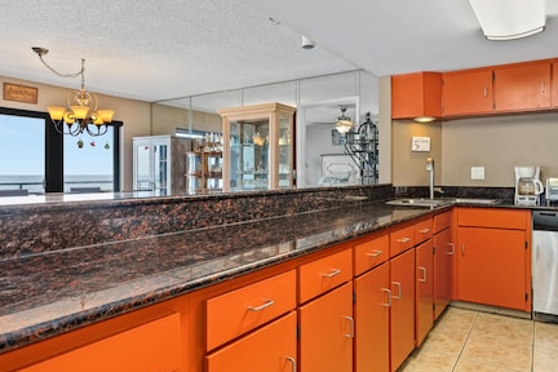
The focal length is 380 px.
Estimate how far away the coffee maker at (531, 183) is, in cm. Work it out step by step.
Opposite edges: (529, 166), (529, 206)
Physical size ≈ 36.0 cm
Size in the image = 206 - 166 = 40 px
Depth = focal length * physical size / size in the image = 380 * 36.0 / 40 = 342.0 cm
